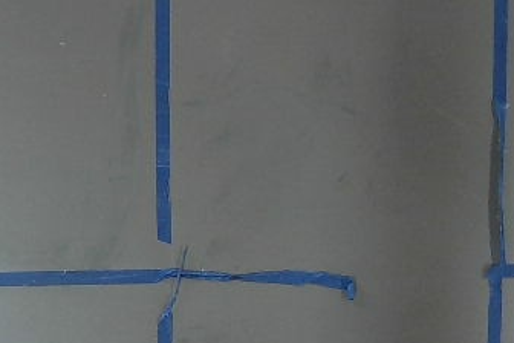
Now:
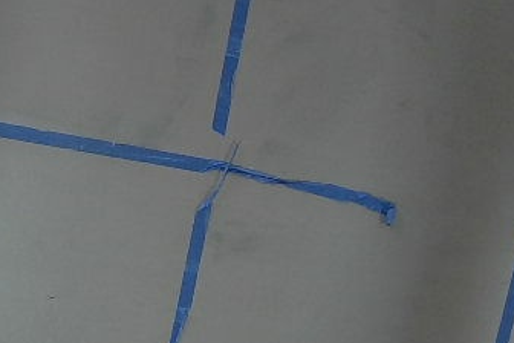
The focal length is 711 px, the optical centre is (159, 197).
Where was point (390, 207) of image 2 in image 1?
[350, 281]
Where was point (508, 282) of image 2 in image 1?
[485, 333]
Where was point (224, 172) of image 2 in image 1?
[177, 278]
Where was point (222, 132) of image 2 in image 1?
[168, 241]
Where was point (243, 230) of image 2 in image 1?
[208, 331]
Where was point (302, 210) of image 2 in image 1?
[262, 301]
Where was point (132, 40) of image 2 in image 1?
[63, 171]
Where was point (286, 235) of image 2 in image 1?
[252, 328]
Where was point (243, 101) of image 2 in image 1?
[183, 207]
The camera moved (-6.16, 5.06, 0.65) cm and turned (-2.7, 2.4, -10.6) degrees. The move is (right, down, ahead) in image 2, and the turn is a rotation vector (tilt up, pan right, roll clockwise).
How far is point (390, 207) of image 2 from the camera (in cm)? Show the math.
Match in image 1: (350, 281)
Lens distortion: small
Without the rotation = (350, 281) rotated by (2.7, -2.4, 10.6) degrees = (302, 277)
Parallax in x = 302 - 390 = -88 px
Pixels from centre = 302 - 159 = 143 px
Depth = (focal length × move right - pixels from centre × move ahead) / parallax = (711 × (-6.16) - 143 × 0.65) / (-88) = (-4379.76 - 92.95) / (-88) = -4472.71 / (-88) = 50.8 cm
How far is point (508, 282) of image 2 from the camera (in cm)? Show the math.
Match in image 1: (485, 333)
Lens distortion: small
Without the rotation = (485, 333) rotated by (2.7, -2.4, 10.6) degrees = (420, 350)
Parallax in x = 420 - 508 = -88 px
Pixels from centre = 420 - 159 = 261 px
Depth = (focal length × move right - pixels from centre × move ahead) / parallax = (711 × (-6.16) - 261 × 0.65) / (-88) = (-4379.76 - 169.65) / (-88) = -4549.41 / (-88) = 51.7 cm
